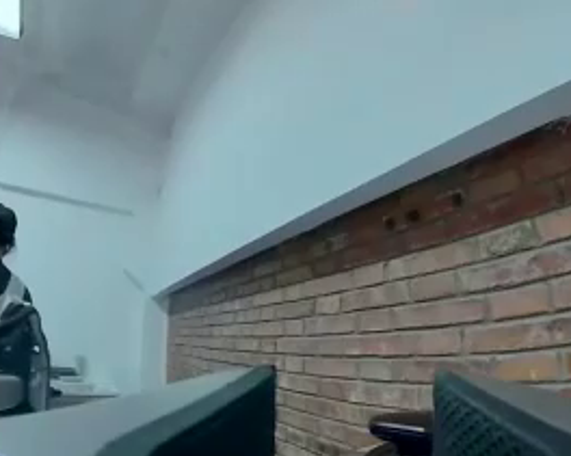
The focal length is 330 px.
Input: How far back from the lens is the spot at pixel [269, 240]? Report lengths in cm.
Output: Approx. 108.8 cm.
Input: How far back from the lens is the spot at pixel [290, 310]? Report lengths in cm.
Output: Approx. 108.5 cm.
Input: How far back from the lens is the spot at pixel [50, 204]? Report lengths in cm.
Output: Approx. 249.8 cm.
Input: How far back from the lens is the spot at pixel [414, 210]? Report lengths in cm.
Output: Approx. 70.3 cm.
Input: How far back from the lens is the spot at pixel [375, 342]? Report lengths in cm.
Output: Approx. 73.9 cm.
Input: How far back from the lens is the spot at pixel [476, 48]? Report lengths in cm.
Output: Approx. 44.8 cm.
